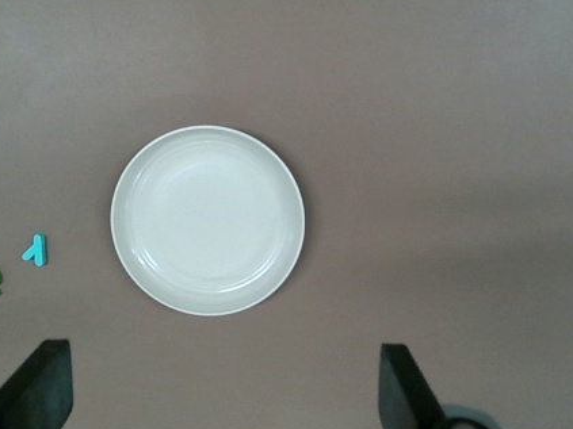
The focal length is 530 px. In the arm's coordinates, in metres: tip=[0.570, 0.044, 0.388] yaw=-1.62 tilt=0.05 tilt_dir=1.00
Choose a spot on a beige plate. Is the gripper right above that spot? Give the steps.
Beige plate: pixel (209, 221)
Going straight down, the gripper lands at: (265, 187)
Error right in the image ≈ -0.059 m
Error up in the image ≈ -0.036 m
Image right, in the arm's axes = (cos(yaw), sin(yaw)) = (cos(-1.62), sin(-1.62)) = (-0.049, -0.999)
Image up, in the arm's axes = (-sin(yaw), cos(yaw)) = (0.999, -0.049)
Move = error right × image right + error up × image up = -0.059 × (-0.049, -0.999) + (-0.036) × (0.999, -0.049) = (-0.033, 0.061) m
Goal = tip + move = (0.570, 0.044) + (-0.033, 0.061) = (0.537, 0.105) m
Length of the move = √((-0.033)² + 0.061²) = 0.069 m
Lined up (within 0.02 m)? 0.069 ≥ 0.02, so no
